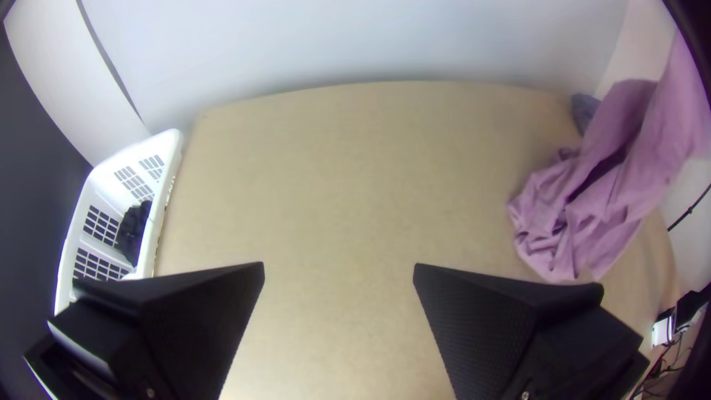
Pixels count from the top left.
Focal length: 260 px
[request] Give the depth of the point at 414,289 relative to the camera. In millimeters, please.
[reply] 273
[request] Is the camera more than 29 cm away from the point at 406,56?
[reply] yep
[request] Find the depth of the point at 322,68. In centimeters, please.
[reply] 63.1
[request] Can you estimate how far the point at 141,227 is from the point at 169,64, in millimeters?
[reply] 481
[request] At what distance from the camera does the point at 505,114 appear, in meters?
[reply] 0.416
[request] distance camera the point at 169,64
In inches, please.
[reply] 21.7
